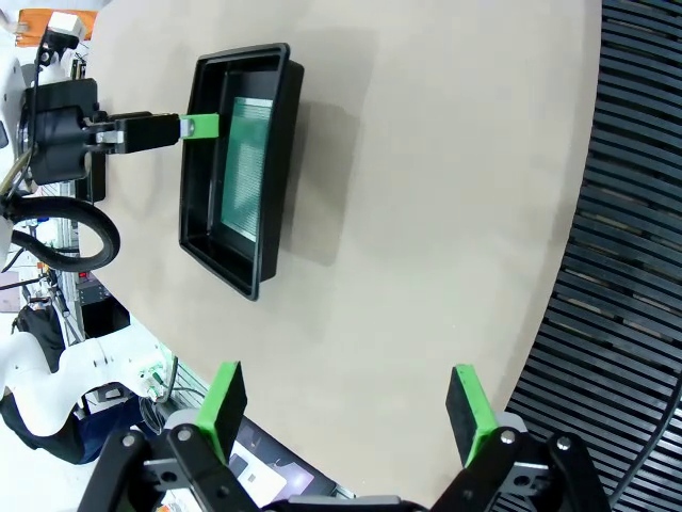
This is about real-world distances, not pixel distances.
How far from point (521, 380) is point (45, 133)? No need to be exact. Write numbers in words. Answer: Thirty-nine centimetres.
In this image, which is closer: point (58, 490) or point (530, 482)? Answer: Point (530, 482).
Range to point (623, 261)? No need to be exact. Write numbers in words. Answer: Sixteen centimetres.
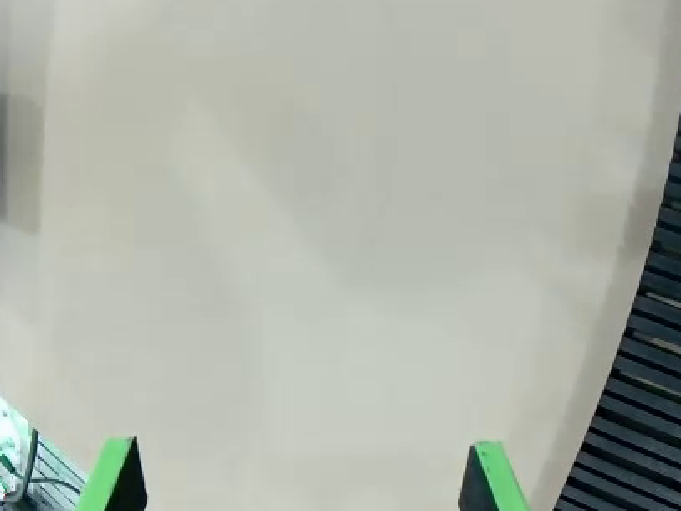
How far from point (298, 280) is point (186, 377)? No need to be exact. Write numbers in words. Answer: Eleven centimetres.
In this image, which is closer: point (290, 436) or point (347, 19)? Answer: Point (347, 19).
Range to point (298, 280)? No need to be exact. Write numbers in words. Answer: Thirty centimetres.
